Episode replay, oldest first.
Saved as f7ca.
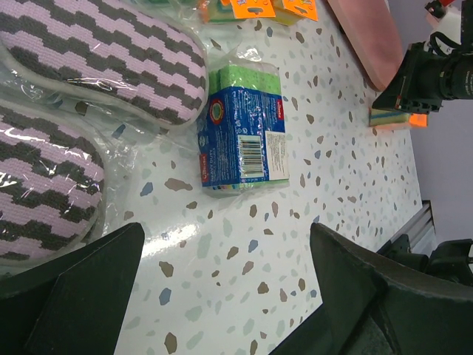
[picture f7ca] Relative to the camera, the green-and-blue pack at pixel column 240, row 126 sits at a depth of 27 cm.
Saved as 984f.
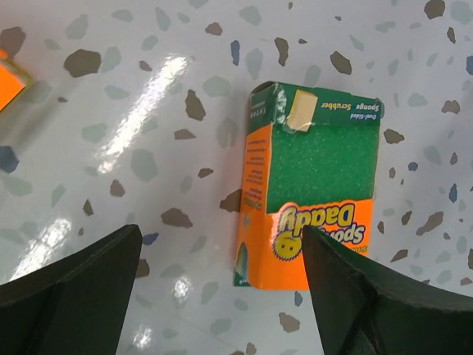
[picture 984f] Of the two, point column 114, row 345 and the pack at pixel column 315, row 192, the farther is the pack at pixel column 315, row 192.
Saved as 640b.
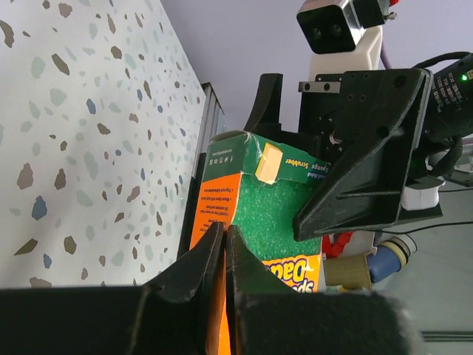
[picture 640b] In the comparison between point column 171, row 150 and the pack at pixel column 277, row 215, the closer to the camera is the pack at pixel column 277, row 215.
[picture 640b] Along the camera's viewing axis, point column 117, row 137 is 33 cm out.
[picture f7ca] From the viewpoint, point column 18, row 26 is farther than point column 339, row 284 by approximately 6 cm.
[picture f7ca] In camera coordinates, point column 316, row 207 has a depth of 44 cm.
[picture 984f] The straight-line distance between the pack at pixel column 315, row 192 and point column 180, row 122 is 10 cm.
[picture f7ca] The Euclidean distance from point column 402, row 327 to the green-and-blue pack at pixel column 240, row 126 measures 22 cm.
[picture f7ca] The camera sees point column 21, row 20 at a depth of 17 cm.
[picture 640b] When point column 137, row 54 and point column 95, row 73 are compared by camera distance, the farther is point column 137, row 54.
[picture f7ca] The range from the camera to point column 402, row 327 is 7 cm.
